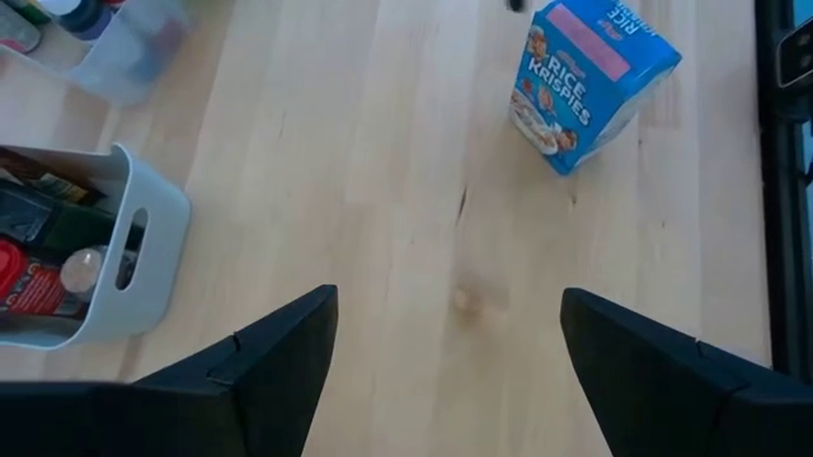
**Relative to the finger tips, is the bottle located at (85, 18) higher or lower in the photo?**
Higher.

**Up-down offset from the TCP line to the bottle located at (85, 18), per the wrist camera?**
Up 10.3 cm.

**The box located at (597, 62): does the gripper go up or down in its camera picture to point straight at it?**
Up.

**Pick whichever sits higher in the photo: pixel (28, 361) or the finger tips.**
The finger tips.

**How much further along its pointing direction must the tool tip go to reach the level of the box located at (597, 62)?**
Roughly 14.1 cm.

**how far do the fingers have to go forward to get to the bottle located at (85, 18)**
Roughly 24.9 cm.

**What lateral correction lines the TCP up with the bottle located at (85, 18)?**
Left 25.7 cm.

